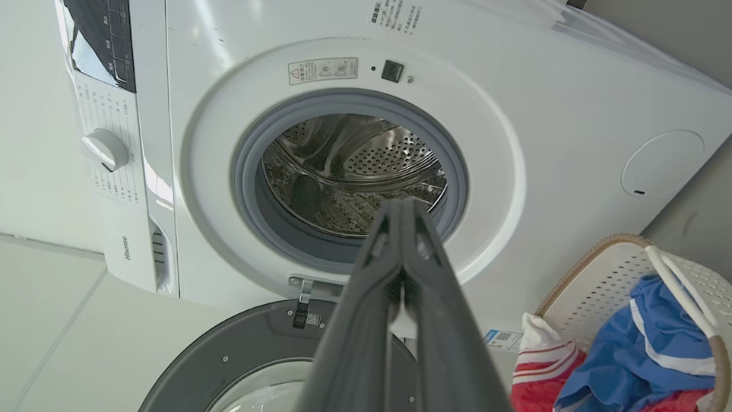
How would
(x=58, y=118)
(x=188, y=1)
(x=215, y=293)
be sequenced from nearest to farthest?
(x=188, y=1), (x=215, y=293), (x=58, y=118)

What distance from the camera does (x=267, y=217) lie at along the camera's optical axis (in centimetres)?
61.2

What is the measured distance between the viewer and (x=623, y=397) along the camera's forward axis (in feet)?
1.512

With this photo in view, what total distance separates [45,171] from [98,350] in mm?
587

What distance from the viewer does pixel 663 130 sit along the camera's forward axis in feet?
1.452

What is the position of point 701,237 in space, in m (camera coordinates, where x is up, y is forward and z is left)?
(-0.046, 0.492, -0.478)

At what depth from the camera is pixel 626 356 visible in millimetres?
498

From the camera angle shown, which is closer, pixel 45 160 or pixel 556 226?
pixel 556 226

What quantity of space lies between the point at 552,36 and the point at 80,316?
1486mm

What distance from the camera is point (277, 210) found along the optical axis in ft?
2.007

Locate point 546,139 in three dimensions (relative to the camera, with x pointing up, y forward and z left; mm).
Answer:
(85, 458, -229)

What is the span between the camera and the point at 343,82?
0.444m

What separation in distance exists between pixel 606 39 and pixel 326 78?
328 millimetres

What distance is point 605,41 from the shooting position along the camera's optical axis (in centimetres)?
39.1

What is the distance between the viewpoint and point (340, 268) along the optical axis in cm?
66.2

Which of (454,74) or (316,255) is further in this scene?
(316,255)

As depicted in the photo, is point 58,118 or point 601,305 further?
point 58,118

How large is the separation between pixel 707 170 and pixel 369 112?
0.499 meters

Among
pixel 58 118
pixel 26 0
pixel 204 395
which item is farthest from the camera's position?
pixel 58 118

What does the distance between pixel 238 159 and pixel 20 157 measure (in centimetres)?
113.4

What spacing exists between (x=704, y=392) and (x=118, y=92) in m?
0.755

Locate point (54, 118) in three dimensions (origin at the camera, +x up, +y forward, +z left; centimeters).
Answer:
(25.2, 110.9, 89.0)

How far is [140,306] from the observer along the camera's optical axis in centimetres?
131.7
